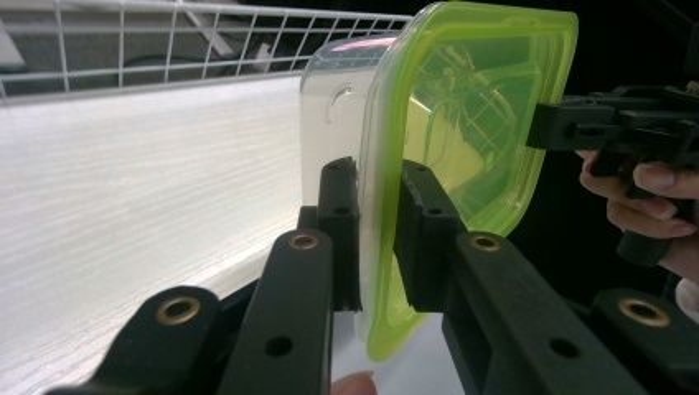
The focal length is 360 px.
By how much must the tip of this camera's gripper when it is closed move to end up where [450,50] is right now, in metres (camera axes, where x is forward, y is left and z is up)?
(0.047, -0.039, 0.060)

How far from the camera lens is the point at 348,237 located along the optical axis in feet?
0.263

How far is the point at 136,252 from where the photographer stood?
12.48 inches

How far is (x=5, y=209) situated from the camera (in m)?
0.285

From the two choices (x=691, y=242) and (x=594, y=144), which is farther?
(x=691, y=242)

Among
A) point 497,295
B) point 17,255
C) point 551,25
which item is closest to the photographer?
point 497,295

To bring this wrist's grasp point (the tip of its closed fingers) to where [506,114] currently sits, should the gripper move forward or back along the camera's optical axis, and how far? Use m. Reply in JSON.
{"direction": "forward", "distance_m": 0.083}

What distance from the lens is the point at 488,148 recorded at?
0.650 feet

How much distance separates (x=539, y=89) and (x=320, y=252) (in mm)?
175

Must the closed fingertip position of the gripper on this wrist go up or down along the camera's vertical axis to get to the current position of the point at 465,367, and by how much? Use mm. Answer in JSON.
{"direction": "down", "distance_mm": 38}

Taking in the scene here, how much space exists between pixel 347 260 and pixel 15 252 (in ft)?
1.073

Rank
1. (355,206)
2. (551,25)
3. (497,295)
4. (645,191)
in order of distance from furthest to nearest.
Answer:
(645,191) > (551,25) > (355,206) > (497,295)

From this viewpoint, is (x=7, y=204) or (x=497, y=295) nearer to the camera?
(x=497, y=295)

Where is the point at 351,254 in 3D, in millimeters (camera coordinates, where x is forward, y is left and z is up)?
(81, -1, -13)

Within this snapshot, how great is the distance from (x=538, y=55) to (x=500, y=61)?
0.026 m

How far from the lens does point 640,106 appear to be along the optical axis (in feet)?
0.679

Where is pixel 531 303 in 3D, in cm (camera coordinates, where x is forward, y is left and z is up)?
(5.8, -3.0, -1.7)

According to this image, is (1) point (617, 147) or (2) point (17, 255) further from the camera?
(2) point (17, 255)

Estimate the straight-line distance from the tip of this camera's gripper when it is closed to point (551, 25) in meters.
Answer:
0.134

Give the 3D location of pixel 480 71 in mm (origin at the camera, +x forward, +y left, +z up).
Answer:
(169, -62, 60)

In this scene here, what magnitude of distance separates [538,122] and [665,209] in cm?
10.2

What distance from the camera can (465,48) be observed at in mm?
159

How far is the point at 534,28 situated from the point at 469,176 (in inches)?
3.04

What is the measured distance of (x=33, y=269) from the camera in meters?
0.279

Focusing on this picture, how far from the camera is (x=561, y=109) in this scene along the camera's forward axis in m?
0.185

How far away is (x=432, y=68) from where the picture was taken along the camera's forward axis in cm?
15.6

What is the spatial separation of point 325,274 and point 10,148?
14.67 inches
